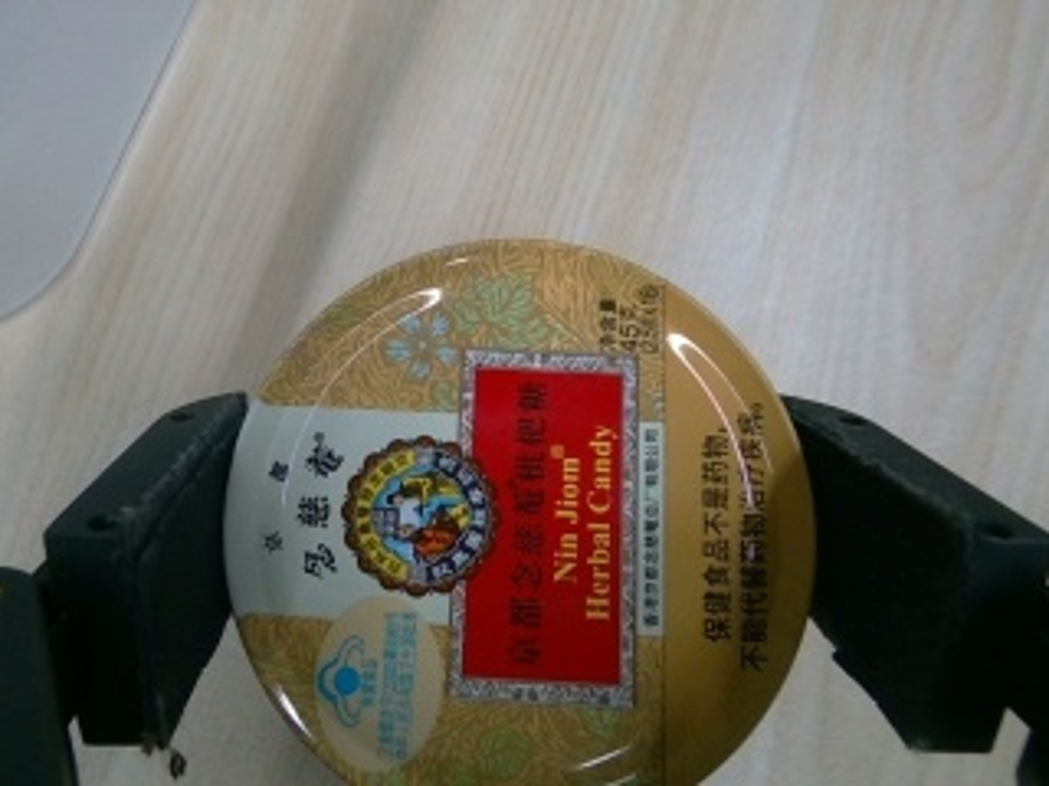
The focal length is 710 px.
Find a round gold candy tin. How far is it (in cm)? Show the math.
Pixel: (522, 515)
Opposite edges: (227, 512), (811, 512)
Apparent span = 811 - 227 = 584 px
Real span: about 6.7 cm
Distance from the camera = focal length * real span / apparent span = 710 * 6.7 / 584 = 8.1 cm
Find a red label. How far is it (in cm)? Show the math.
Pixel: (545, 600)
Opposite edges: (542, 679), (547, 371)
Apparent span = sqrt((547 - 542)^2 + (679 - 371)^2) = 308 px
Real span: about 3.4 cm
Distance from the camera = focal length * real span / apparent span = 710 * 3.4 / 308 = 7.8 cm
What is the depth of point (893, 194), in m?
0.140
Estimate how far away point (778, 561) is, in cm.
7.9
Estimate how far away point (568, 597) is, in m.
0.079
